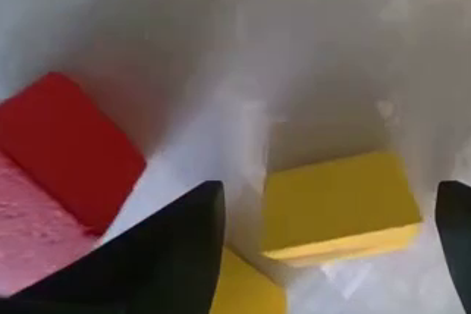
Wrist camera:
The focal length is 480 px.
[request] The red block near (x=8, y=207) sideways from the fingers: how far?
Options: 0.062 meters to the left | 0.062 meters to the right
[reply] 0.062 meters to the left
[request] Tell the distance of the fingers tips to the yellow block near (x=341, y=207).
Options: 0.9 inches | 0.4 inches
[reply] 0.4 inches
